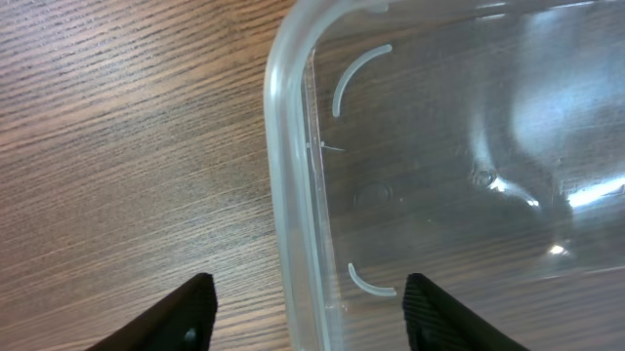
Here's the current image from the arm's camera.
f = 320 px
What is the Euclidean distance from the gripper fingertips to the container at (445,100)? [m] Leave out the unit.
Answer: 0.110
